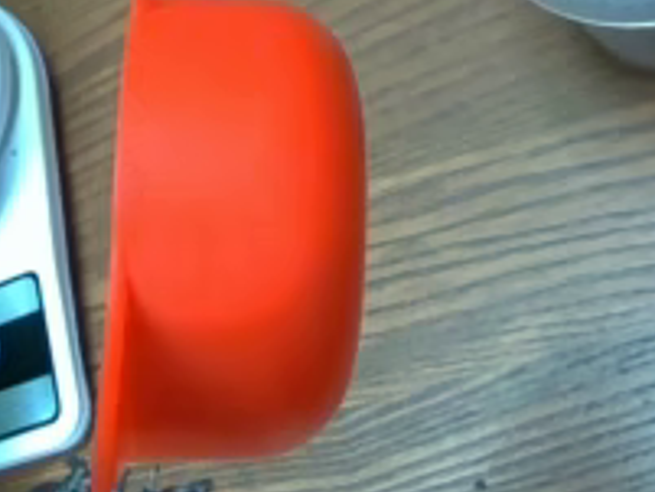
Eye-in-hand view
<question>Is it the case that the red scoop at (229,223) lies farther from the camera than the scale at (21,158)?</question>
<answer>no</answer>
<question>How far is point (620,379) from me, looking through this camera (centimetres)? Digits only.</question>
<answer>31.6</answer>
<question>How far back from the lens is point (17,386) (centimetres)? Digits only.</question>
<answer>36.4</answer>
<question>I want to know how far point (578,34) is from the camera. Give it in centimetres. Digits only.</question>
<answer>35.8</answer>
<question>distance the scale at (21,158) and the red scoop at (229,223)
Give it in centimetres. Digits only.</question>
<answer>32.5</answer>
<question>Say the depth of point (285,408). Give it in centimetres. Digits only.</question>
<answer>9.4</answer>
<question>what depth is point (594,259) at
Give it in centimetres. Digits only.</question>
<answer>33.0</answer>
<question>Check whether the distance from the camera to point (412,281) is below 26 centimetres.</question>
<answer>no</answer>
